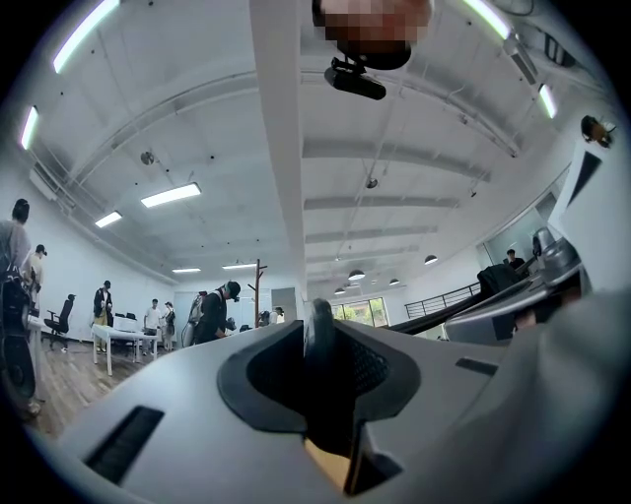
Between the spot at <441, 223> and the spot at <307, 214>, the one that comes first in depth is the spot at <307, 214>.
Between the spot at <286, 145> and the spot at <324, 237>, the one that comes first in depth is the spot at <286, 145>.
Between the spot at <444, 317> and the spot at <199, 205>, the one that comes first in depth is the spot at <444, 317>.
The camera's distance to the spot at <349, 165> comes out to 2.8 m.
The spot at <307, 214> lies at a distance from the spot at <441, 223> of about 5.8 m.
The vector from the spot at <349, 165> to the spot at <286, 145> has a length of 2.4 m.
